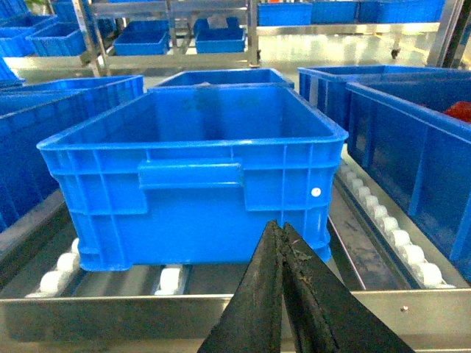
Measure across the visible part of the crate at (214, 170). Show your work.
Actual size ≈ 29.8 cm
Opposite edges: (53, 177), (339, 165)
Size in pixels = √((339 - 53)² + (177 - 165)²) = 286 px
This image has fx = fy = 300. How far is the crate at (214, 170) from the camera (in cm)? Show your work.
Depth = focal length · actual size / size in pixels = 300 · 29.8 / 286 = 31.3 cm
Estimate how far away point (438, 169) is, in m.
0.38
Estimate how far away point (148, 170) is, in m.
0.28
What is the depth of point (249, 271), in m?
0.08
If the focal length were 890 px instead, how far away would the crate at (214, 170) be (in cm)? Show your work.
Depth = focal length · actual size / size in pixels = 890 · 29.8 / 286 = 92.7 cm
